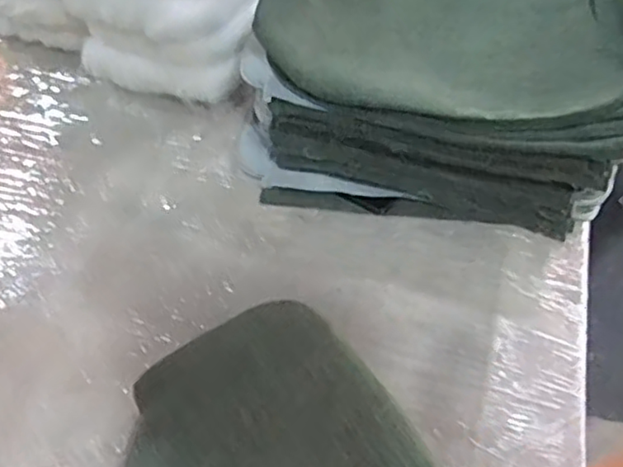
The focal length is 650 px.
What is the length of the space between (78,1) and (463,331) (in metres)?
0.66

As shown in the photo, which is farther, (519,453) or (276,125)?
(276,125)

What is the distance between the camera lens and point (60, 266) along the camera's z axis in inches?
32.22

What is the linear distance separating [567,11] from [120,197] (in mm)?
615

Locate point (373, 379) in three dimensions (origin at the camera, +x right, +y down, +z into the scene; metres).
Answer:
(0.064, 0.147, 0.668)

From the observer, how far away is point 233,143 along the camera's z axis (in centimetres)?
88.8

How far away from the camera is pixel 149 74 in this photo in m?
0.89

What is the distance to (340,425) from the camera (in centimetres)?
62.2

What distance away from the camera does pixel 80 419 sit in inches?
28.12

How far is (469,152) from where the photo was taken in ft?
2.35

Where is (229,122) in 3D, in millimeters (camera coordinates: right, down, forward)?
(-114, -158, 929)

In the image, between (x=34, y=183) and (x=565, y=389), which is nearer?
(x=565, y=389)

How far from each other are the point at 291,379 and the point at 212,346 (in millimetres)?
87

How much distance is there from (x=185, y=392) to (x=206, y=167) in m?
0.33

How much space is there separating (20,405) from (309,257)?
34.1cm

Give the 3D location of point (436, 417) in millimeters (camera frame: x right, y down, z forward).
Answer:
(130, 188, 674)

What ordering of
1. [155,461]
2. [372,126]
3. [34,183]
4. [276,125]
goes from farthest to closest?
[34,183]
[276,125]
[372,126]
[155,461]

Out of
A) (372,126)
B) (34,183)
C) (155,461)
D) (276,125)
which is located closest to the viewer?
(155,461)

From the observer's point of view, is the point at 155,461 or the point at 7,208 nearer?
the point at 155,461

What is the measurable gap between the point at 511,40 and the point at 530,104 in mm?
117

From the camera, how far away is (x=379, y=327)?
2.408ft

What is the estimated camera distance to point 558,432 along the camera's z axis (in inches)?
25.98

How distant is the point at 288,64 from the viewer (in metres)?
0.73
